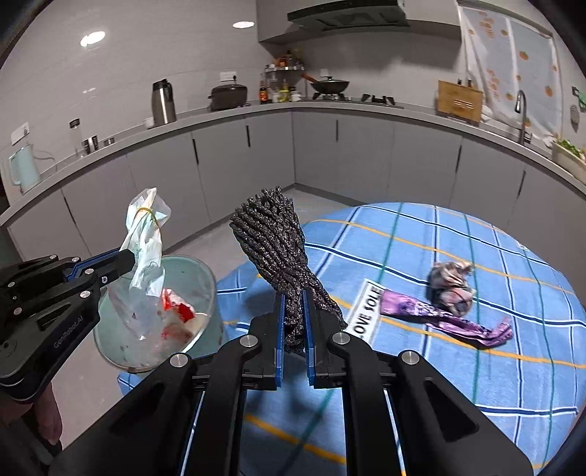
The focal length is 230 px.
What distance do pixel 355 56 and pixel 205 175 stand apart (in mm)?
1638

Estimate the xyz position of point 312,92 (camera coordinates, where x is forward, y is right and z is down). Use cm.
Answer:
(190.8, 22.2, -147.8)

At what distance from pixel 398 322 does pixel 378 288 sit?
2.10 inches

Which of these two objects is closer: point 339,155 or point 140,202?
point 140,202

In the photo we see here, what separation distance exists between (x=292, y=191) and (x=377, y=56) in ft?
4.793

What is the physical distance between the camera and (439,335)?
20.0 cm

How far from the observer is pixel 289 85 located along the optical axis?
1936mm

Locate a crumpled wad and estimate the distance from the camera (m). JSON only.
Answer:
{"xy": [451, 286], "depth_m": 0.209}

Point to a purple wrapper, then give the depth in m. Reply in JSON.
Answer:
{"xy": [440, 319], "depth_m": 0.210}

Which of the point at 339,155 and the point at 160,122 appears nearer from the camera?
the point at 160,122

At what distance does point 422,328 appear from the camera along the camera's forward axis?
0.699 ft

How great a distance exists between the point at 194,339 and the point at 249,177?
143.7cm

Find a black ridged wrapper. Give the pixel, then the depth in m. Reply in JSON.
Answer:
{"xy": [273, 234], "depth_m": 0.154}

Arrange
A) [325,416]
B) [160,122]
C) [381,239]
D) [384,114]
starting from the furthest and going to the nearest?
[384,114], [160,122], [381,239], [325,416]

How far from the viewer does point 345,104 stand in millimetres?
1252

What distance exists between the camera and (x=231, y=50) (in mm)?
1436

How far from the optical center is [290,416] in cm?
14.6

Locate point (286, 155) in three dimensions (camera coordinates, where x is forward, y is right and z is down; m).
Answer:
(1.725, -0.027, -0.676)

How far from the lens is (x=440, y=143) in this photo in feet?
3.251

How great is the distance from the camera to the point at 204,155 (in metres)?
1.206

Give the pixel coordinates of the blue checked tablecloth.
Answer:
(458, 385)
